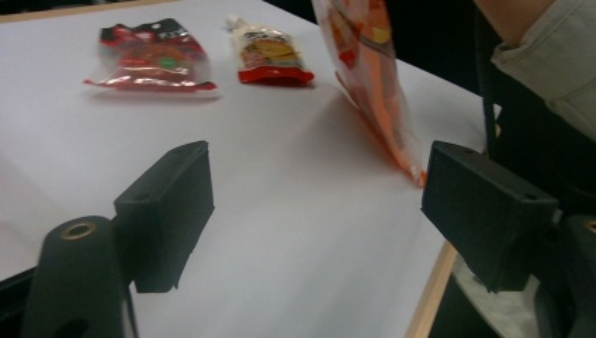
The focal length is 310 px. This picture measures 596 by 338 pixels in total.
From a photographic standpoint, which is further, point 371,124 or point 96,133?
point 371,124

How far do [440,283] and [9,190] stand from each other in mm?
297

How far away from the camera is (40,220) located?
0.188m

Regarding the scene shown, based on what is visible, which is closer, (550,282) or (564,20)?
(550,282)

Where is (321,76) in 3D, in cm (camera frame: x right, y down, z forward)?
(3.1, -12.2, 40.3)

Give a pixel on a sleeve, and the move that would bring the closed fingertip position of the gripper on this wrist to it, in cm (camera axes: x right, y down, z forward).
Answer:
(548,64), offset (21.8, -8.9, 16.1)

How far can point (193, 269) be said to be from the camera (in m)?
0.185

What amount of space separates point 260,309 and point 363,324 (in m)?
0.062

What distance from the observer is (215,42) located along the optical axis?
415mm

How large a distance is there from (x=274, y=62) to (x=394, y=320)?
30.0cm

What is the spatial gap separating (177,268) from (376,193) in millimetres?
208

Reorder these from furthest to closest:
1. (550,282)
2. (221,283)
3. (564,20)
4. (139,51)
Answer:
1. (139,51)
2. (564,20)
3. (221,283)
4. (550,282)

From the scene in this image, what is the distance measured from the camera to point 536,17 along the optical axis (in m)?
0.255

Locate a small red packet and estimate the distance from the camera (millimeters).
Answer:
(151, 64), 303 millimeters

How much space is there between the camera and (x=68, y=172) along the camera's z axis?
218 millimetres

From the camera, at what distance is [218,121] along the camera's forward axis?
0.966 ft

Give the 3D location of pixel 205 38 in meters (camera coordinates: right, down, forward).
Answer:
(-0.127, -0.180, 0.419)

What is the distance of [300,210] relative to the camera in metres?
0.235

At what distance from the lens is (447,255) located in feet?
0.760

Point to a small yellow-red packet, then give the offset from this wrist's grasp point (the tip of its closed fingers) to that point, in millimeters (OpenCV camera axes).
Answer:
[271,52], offset (-37, -142, 276)
